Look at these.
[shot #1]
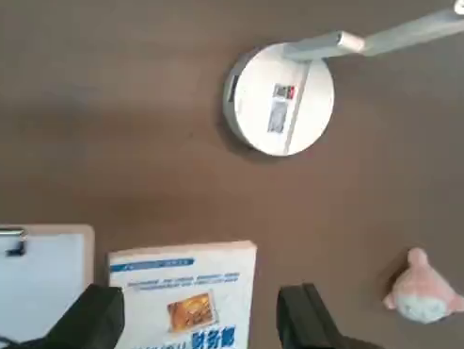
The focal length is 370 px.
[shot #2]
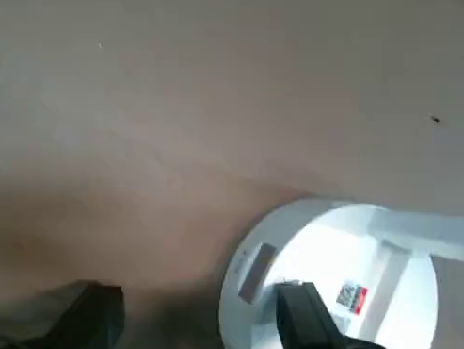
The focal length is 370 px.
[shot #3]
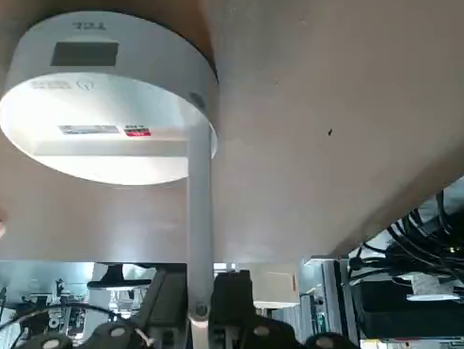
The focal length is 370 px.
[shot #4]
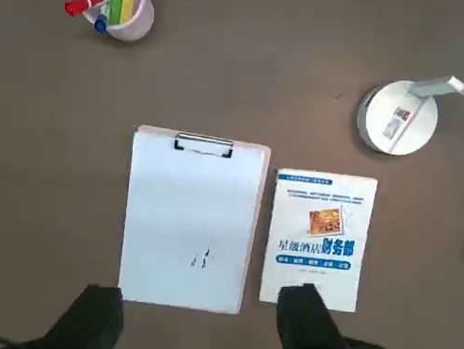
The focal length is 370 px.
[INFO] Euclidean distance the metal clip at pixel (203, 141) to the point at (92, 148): 185 millimeters
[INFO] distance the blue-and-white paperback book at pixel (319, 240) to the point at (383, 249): 125 millimeters
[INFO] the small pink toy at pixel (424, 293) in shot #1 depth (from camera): 500 millimeters
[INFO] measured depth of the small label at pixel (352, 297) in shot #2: 184 millimeters
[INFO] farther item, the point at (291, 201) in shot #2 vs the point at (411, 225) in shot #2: the point at (291, 201) in shot #2
